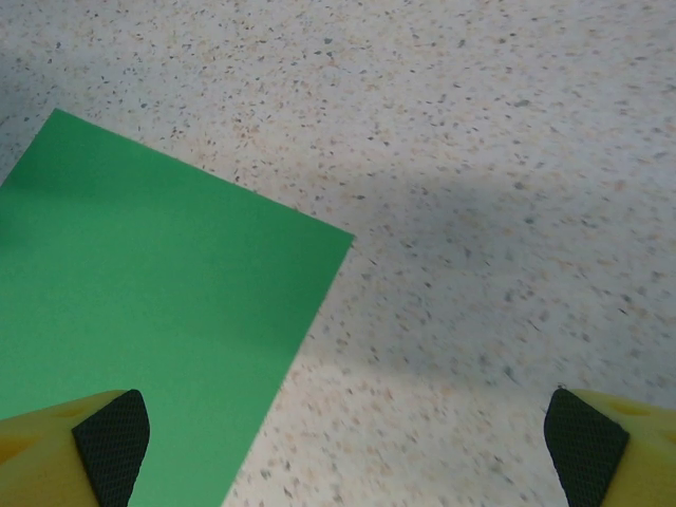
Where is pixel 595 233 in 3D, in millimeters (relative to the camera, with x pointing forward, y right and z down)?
(181, 113, -11)

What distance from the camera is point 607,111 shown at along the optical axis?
0.642 ft

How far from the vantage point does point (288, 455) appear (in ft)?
0.57

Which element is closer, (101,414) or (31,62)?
(101,414)

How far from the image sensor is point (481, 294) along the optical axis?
18.1cm

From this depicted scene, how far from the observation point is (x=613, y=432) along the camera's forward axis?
72 mm

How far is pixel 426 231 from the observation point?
192 millimetres

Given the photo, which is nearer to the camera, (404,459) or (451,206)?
(404,459)

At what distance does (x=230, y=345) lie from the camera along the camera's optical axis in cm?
19.0

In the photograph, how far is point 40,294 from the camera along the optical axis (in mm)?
210

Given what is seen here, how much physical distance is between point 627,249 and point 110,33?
307 millimetres

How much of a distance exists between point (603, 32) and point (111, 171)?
0.27 metres

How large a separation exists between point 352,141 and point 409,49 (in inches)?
2.42

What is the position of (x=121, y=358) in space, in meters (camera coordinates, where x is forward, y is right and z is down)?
(0.195, -0.103, 0.048)

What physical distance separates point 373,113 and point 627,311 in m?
0.15

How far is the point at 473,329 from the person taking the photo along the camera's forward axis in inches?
7.00

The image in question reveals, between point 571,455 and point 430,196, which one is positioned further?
point 430,196

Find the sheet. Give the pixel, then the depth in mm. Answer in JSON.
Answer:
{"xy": [136, 317], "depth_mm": 200}
